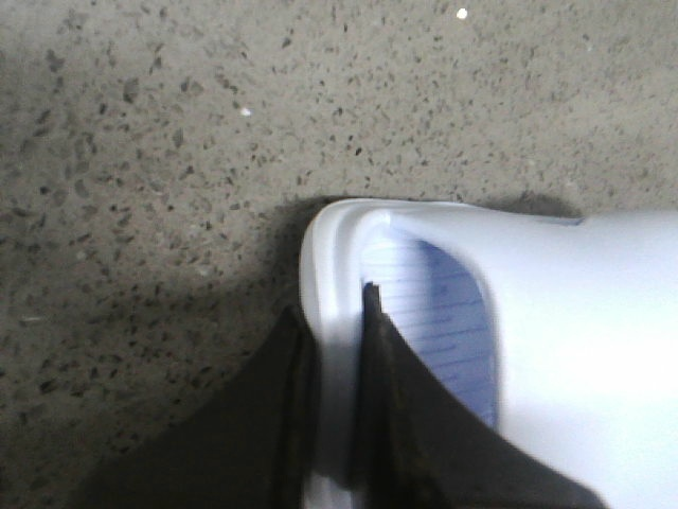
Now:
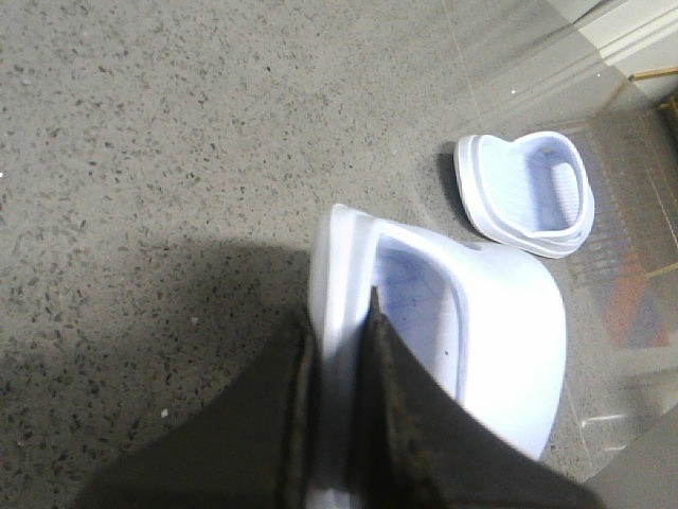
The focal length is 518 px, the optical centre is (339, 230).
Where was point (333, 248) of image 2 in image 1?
moved
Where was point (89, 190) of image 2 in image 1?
hidden
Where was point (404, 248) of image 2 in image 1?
moved
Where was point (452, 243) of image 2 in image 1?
moved
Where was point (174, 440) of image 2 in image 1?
on the gripper
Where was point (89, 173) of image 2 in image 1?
hidden
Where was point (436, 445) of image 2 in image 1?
on the gripper
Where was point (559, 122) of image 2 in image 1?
out of view
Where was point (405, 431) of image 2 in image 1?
on the gripper
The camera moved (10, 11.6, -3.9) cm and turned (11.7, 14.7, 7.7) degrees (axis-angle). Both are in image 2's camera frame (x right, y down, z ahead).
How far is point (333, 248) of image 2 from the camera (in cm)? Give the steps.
In image 1: it moved, so can't triangulate
Depth ~ 13.0 cm
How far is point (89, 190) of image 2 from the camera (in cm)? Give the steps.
In image 1: hidden, so can't triangulate
Depth ~ 18.9 cm
